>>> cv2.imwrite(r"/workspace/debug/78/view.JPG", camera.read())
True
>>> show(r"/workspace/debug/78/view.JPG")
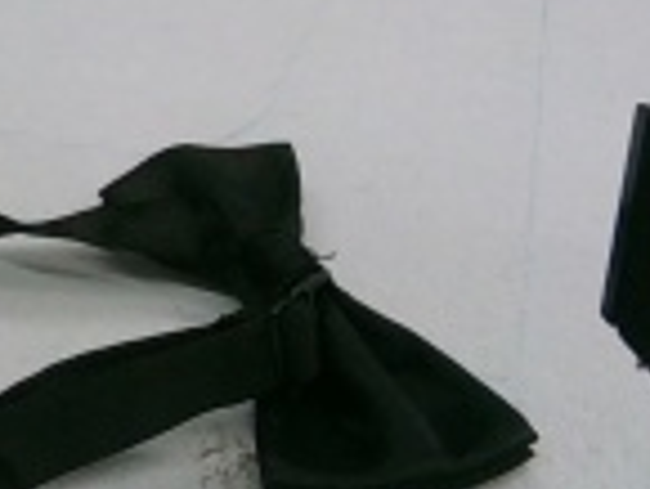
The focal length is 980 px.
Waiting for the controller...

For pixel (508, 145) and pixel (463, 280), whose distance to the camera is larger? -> Pixel (508, 145)
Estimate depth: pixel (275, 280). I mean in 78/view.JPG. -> 7.7 in
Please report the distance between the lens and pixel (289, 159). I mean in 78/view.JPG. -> 8.9 in
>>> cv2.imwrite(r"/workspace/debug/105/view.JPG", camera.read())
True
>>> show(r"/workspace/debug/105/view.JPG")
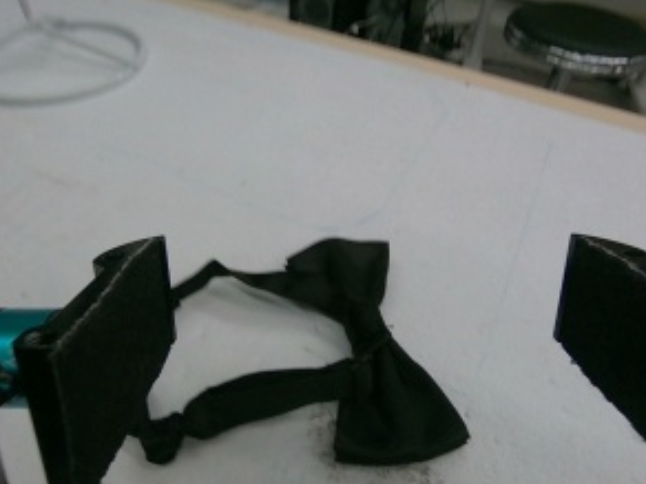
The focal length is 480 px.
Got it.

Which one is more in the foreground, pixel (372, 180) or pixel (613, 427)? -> Pixel (613, 427)
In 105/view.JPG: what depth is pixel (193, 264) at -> 8.9 in
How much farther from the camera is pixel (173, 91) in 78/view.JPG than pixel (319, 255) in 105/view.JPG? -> 2.7 in
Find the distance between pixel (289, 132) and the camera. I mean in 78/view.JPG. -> 10.5 in
